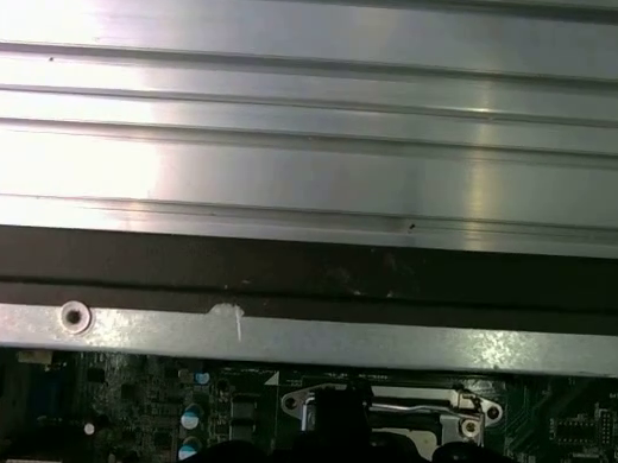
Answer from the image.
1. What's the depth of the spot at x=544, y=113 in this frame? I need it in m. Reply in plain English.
The distance from the camera to the spot at x=544, y=113 is 0.252 m.
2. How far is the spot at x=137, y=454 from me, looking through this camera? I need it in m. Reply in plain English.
Looking through the camera, the spot at x=137, y=454 is about 0.219 m away.
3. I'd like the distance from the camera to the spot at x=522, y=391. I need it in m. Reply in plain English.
From the lens, the spot at x=522, y=391 is about 0.223 m away.
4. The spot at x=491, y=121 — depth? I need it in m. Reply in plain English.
Measured from the camera, the spot at x=491, y=121 is 0.252 m away.
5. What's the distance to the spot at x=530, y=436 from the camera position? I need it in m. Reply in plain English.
The spot at x=530, y=436 lies at roughly 0.223 m from the camera.
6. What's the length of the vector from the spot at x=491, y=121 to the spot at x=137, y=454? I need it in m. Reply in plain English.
Taking depth into account, the spot at x=491, y=121 and the spot at x=137, y=454 are 0.244 m apart.
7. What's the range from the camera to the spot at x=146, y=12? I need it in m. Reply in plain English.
The range from the camera to the spot at x=146, y=12 is 0.240 m.
